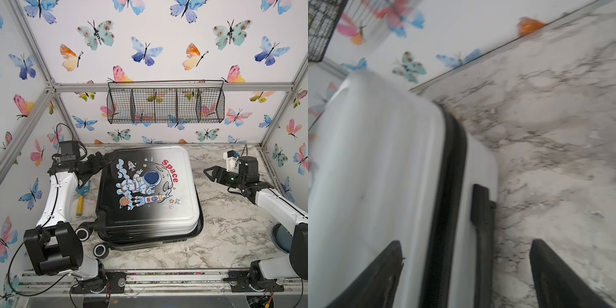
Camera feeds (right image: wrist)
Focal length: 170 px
> Give me the side offset to the zippers at pixel [448, 186], measured from the fingertips. A rough figure will do.
left 16 millimeters
> How far forward, along the gripper's axis, is the zippers at pixel [448, 186] from the tips of the jaws? A rough figure will do.
94 millimeters
